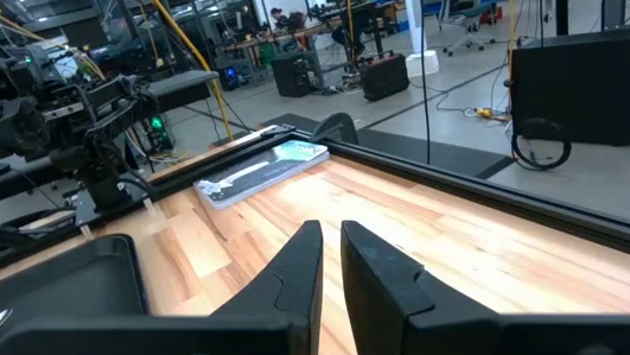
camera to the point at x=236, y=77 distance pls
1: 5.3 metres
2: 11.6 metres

1

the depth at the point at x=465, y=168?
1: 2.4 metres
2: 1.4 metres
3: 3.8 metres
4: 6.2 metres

1

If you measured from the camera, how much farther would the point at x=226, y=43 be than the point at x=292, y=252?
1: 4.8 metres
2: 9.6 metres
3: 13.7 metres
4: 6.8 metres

1

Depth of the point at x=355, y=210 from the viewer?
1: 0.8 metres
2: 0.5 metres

2

